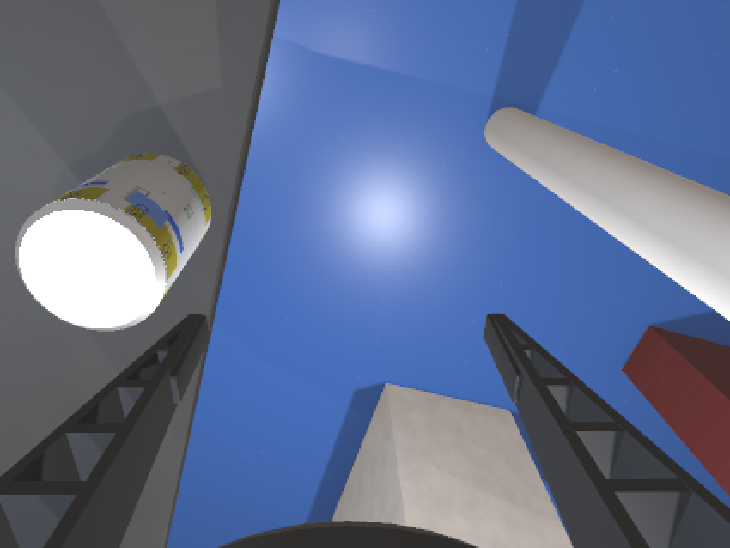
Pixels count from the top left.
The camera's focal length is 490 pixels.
[request] closest to cam between the spot at (511, 40) and the can @ (114, 243)?
[reply] The can @ (114, 243) is closer.
[request] I'm wondering how far the can @ (114, 243) is from the spot at (511, 40).
[reply] Just about 92.4 centimeters.
[request] Is distance camera to the spot at (421, 438) smaller than 50 centimeters?
[reply] no
[request] Guess how far the spot at (198, 207) is from the lens.
[reply] 31.3 centimeters from the camera.
[request] From the camera, how far is the spot at (395, 215)?
[reply] Looks like 109.2 centimeters.
[request] What's nearer the camera in this picture, the spot at (322, 499) or the spot at (40, 127)?
[reply] The spot at (40, 127), it seems.
[request] how far away is the spot at (395, 215) from the spot at (421, 438)
[reply] Estimated: 51.1 centimeters.
[request] So how far away from us is the spot at (232, 505) in this picture?
[reply] 146.3 centimeters, roughly.
